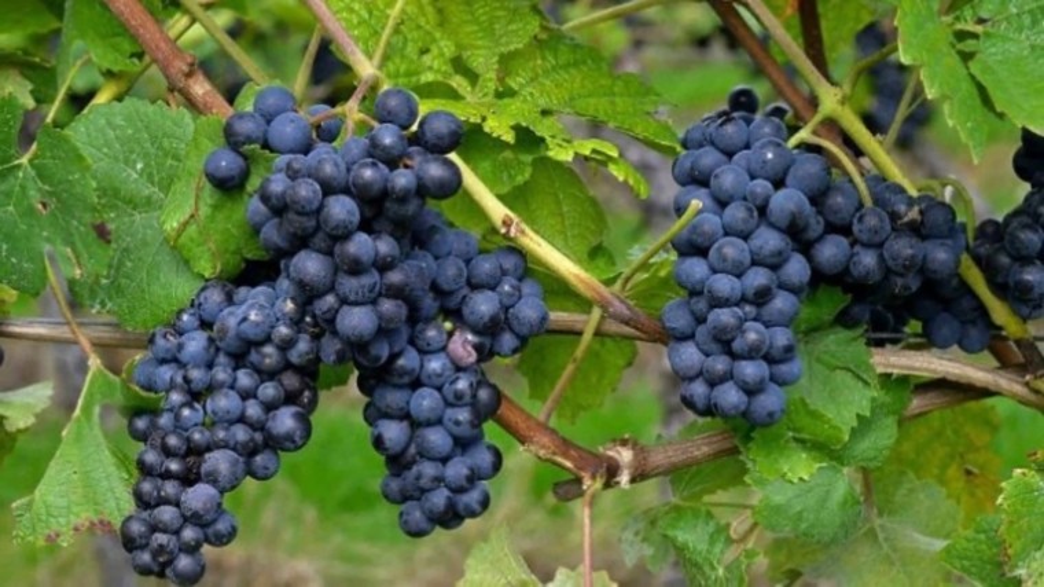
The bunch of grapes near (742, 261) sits eighty centimetres from the camera.
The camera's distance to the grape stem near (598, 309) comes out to eighty-six centimetres.
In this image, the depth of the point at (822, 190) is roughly eighty-two centimetres.
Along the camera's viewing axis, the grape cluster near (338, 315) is seventy-five centimetres out.
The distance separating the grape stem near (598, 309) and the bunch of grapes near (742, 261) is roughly seven centimetres.
